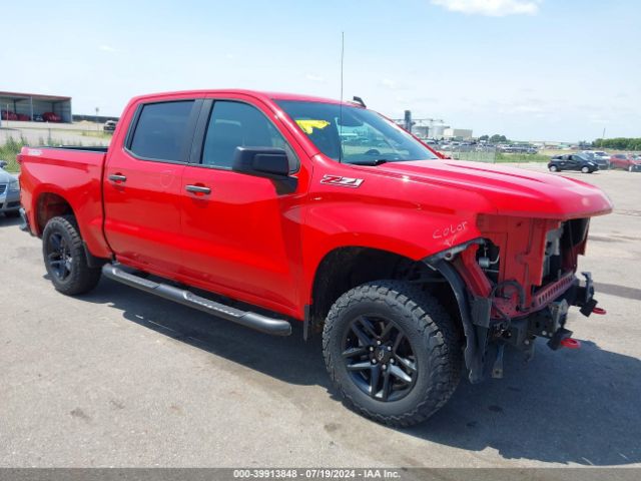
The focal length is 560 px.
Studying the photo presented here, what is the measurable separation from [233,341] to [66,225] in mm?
2167

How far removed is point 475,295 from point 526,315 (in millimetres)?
371

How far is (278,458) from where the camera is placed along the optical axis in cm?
301

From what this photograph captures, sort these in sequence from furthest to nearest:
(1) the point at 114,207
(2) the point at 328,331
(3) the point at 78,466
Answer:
1. (1) the point at 114,207
2. (2) the point at 328,331
3. (3) the point at 78,466

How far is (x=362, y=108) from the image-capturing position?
15.8 feet

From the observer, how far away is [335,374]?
355cm

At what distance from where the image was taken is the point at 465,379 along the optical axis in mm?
4105

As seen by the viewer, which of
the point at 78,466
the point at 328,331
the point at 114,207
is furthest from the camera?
the point at 114,207

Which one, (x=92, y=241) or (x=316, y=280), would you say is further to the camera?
(x=92, y=241)

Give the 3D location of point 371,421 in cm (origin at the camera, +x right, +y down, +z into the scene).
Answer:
(31, 112, 343)

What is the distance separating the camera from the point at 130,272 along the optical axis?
518 centimetres

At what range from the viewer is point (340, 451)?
309 centimetres

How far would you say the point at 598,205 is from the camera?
11.0ft

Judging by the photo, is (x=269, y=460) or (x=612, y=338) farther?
(x=612, y=338)

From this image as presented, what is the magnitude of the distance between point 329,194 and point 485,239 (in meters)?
0.97

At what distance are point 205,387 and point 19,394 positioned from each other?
1.19m

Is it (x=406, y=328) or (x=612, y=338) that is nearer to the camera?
(x=406, y=328)

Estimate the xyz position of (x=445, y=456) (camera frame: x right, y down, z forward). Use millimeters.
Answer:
(691, 1196, 3078)

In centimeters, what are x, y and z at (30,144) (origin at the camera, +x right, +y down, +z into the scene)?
(-1348, -445, 2583)

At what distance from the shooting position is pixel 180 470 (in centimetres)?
288

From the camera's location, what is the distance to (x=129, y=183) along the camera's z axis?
4.66 m

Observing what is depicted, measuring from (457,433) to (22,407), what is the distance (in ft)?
8.79

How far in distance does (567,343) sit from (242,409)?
2029mm
